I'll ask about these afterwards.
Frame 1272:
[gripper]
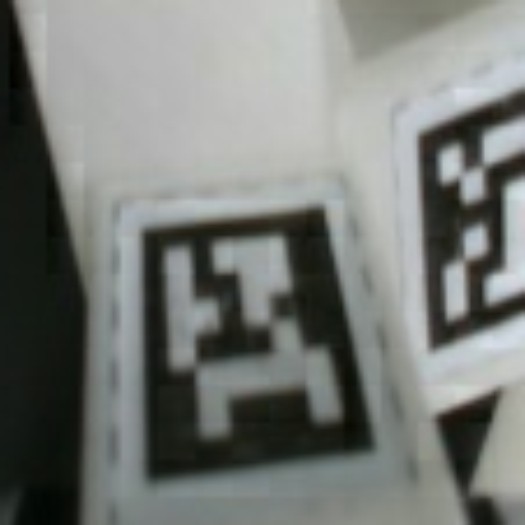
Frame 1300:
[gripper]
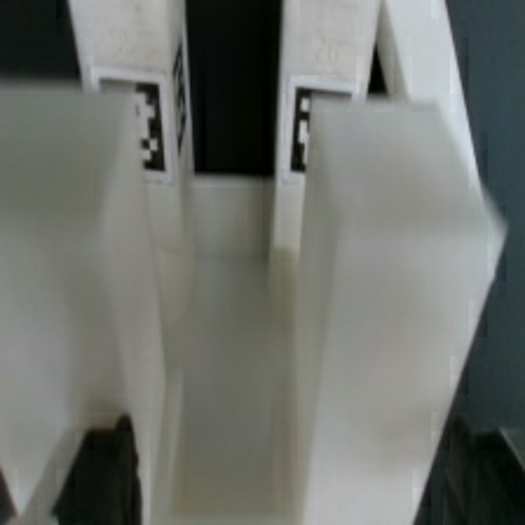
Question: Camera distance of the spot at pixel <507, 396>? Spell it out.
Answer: twenty-two centimetres

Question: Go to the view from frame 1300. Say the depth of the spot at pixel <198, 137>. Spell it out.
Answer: eighteen centimetres

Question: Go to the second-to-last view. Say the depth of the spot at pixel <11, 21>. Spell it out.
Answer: seventeen centimetres

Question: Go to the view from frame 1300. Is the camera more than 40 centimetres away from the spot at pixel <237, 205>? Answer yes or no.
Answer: no

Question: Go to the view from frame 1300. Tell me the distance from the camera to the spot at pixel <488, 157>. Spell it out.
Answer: nineteen centimetres

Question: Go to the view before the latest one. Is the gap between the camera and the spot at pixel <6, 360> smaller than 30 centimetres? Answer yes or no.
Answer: yes

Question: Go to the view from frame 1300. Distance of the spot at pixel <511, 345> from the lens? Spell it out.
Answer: twenty-one centimetres

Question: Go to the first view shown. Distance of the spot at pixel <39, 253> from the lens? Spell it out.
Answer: nineteen centimetres

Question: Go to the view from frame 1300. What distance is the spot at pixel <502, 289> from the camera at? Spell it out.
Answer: twenty-one centimetres

